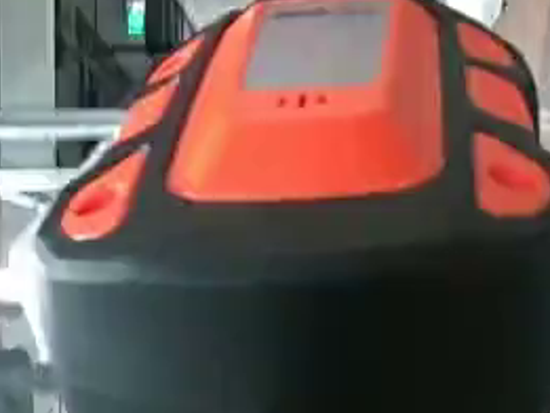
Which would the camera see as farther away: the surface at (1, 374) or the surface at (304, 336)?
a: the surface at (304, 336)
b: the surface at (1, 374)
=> b
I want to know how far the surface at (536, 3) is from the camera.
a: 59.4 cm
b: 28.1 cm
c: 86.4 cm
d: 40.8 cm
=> c
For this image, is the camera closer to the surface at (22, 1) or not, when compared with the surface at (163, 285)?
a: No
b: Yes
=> a
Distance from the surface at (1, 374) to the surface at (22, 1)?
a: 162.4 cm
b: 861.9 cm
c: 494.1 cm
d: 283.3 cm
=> c
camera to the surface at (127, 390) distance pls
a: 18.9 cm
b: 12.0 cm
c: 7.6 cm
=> c
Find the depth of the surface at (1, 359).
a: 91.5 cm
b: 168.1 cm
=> a
